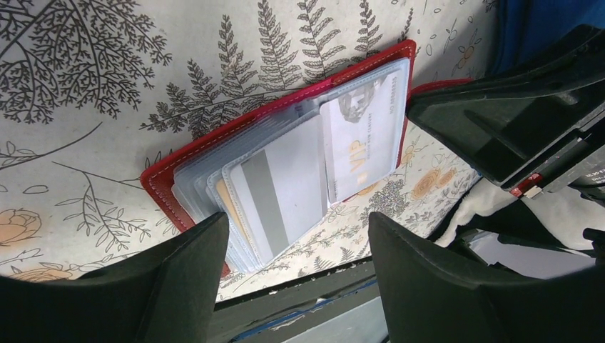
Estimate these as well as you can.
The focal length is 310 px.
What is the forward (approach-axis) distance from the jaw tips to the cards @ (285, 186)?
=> 0.019 meters
